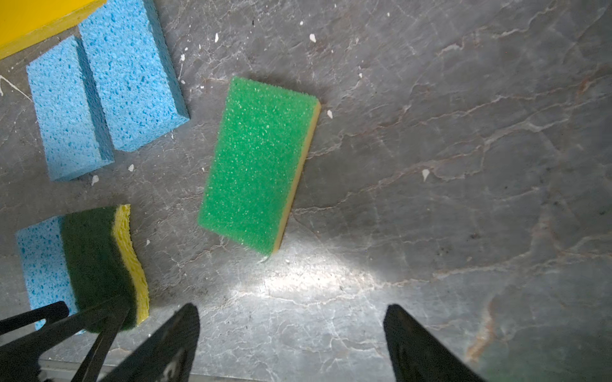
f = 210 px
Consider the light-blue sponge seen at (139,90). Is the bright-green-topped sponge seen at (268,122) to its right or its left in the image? right
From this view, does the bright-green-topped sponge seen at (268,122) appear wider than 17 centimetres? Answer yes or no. no
